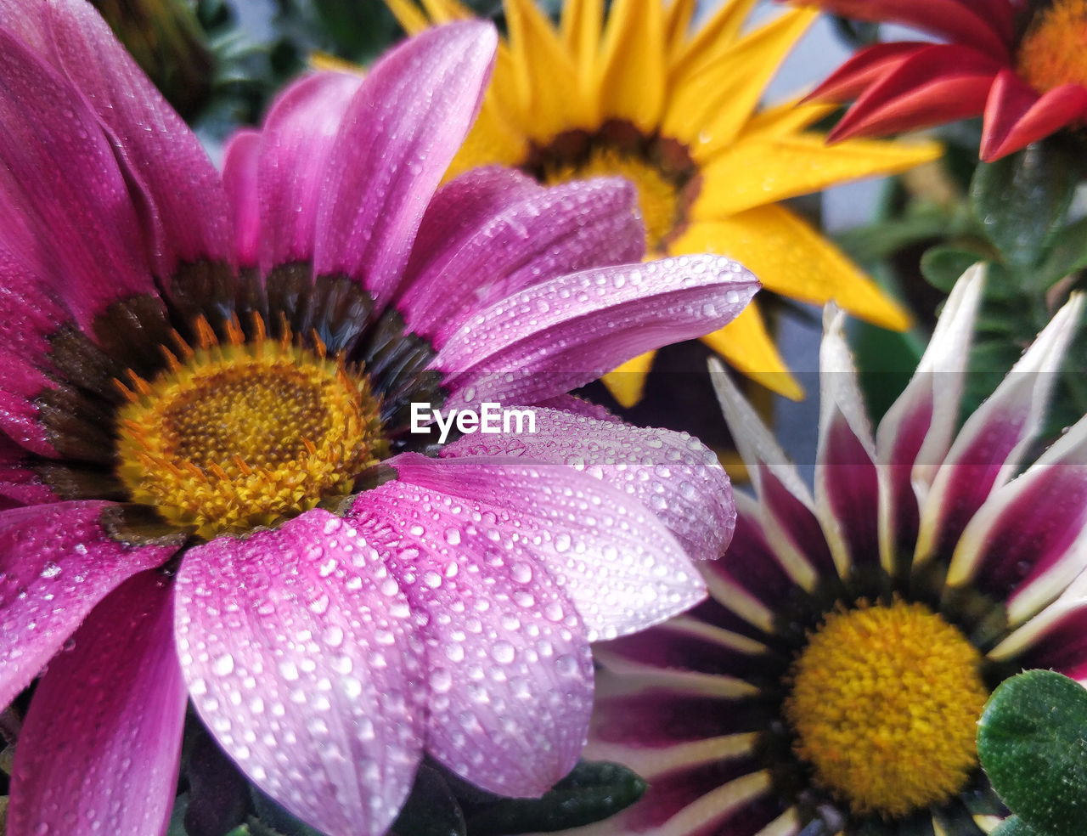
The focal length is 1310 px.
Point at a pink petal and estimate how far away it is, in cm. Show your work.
Position in the image: (589, 325)
Endpoints: (437, 366), (750, 275)
Size in the image = √((750 − 437)² + (366 − 275)²) = 326 px
Actual size ≈ 2.8 cm
Depth = focal length × actual size ÷ size in the image = 1310 × 2.8 ÷ 326 = 11.3 cm
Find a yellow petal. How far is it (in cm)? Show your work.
Position in the image: (796, 168)
Endpoints: (702, 189), (937, 144)
Size in the image = √((937 − 702)² + (189 − 144)²) = 239 px
Actual size ≈ 2.6 cm
Depth = focal length × actual size ÷ size in the image = 1310 × 2.6 ÷ 239 = 14.3 cm
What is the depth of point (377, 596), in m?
0.10
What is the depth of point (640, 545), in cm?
9.9
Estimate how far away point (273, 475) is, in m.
0.12
